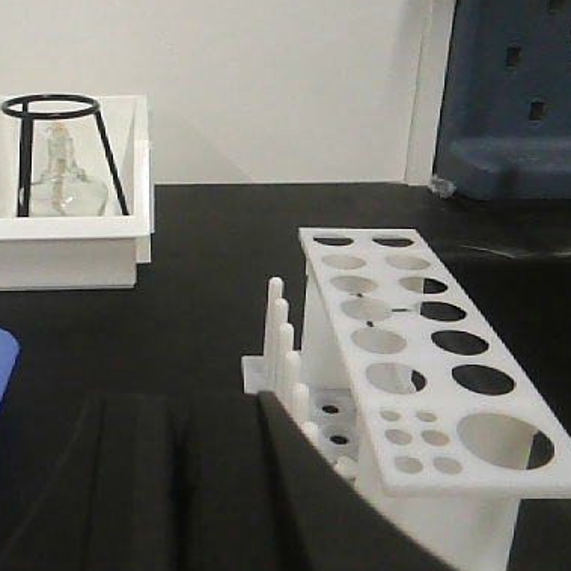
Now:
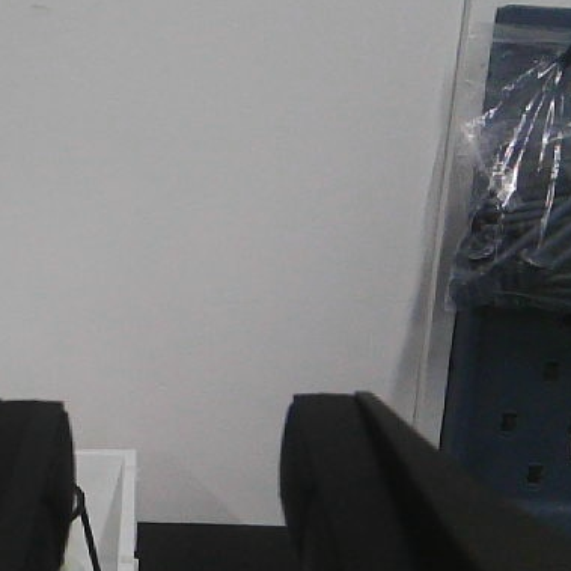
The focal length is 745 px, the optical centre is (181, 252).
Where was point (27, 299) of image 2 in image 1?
out of view
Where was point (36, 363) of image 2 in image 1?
[43, 23]
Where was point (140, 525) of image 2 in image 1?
[155, 185]
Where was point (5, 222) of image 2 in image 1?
out of view
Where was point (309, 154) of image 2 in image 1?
out of view
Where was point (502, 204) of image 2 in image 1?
out of view
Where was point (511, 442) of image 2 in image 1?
[514, 78]
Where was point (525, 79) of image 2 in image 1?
out of view
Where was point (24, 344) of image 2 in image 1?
[29, 2]
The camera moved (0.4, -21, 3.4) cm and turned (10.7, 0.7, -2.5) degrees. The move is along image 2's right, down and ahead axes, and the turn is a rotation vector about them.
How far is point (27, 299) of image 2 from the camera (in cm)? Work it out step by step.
In image 1: out of view, so can't triangulate
Depth ≈ 75.3 cm
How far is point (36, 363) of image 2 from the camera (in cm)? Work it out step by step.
In image 1: (43, 23)
Lens distortion: small
Without the rotation = (43, 23) rotated by (-10.7, -0.7, 2.5) degrees = (46, 163)
Shift in y = 163 - 363 = -200 px
Pixels from centre = 163 - 252 = -89 px
Depth = (focal length × move down - pixels from centre × move ahead) / shift = (745 × (-21) - (-89) × 3.4) / (-200) = (-15645 - (-302.6)) / (-200) = -15342.4 / (-200) = 76.7 cm
